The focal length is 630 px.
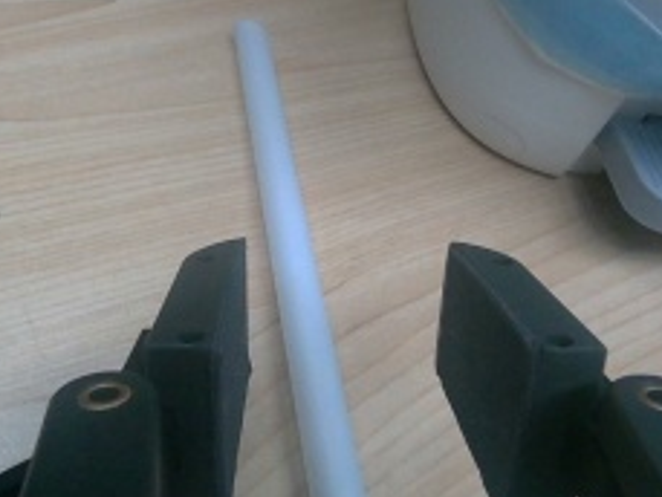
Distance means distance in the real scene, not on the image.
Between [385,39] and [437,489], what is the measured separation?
0.570ft

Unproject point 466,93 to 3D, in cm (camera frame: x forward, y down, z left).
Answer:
(21.6, -5.2, -4.5)

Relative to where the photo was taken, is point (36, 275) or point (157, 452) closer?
point (157, 452)

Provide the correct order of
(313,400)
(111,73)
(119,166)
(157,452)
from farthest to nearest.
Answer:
(111,73) > (119,166) > (313,400) > (157,452)

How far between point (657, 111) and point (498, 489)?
0.501ft

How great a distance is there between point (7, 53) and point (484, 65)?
0.517ft

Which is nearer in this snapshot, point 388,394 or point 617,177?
point 388,394

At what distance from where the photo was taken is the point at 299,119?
21.5 centimetres

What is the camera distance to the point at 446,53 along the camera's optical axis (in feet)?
0.724

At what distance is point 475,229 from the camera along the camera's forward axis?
0.200 metres

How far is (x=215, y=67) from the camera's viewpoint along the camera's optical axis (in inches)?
8.77

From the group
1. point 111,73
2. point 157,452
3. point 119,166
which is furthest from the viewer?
point 111,73

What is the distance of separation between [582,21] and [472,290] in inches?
4.21

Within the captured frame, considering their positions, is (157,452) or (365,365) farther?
(365,365)

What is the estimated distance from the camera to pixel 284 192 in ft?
0.606

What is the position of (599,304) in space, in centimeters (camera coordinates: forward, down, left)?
(19.2, 1.7, -8.0)

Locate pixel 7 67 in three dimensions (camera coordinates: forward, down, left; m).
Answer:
(0.203, -0.060, 0.107)

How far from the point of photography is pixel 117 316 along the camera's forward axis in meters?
0.158

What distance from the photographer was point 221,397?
7.7cm

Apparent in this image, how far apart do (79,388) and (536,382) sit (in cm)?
5.4

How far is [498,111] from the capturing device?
20.8 cm

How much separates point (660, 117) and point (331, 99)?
0.104 metres

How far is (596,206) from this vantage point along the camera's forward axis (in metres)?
0.218
